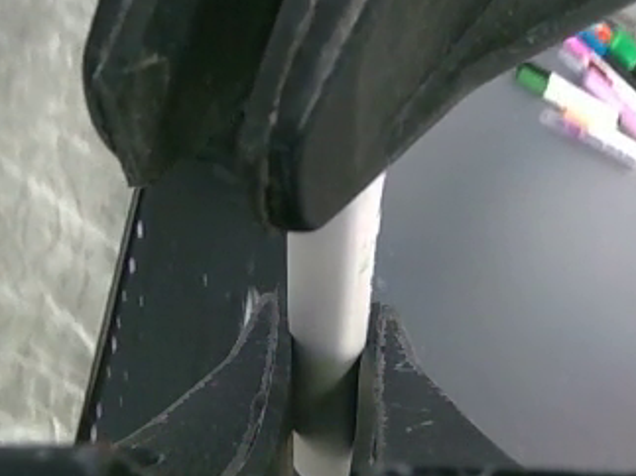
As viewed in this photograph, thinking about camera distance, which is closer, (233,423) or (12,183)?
(233,423)

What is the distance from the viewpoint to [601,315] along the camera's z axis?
55.8 cm

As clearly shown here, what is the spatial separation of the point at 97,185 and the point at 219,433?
32.3 cm

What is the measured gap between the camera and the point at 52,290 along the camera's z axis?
351 mm

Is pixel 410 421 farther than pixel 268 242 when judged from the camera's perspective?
No

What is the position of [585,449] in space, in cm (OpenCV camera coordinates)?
(17.2, 13.6, 48.4)

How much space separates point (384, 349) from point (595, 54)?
0.69 metres

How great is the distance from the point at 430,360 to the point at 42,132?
243mm

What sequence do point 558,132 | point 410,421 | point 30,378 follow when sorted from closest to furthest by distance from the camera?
point 410,421 → point 30,378 → point 558,132

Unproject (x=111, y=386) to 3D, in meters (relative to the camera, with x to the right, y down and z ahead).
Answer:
(-0.090, 0.065, 0.343)

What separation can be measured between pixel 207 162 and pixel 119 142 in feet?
1.20

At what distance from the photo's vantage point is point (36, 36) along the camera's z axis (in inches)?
16.13

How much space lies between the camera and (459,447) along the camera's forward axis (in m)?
0.08

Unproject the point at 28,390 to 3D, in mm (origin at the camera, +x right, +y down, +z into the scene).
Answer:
(-119, 63, 327)

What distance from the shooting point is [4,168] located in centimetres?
36.6

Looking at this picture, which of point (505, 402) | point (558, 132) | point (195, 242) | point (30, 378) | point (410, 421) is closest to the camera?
point (410, 421)

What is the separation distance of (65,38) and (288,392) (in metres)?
0.37

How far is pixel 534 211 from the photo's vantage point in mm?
573

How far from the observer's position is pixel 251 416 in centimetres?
8.9

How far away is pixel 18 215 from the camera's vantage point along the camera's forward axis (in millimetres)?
359

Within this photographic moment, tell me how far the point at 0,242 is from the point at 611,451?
15.31 inches

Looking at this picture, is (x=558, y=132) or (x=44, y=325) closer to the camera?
(x=44, y=325)

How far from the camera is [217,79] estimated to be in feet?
0.23
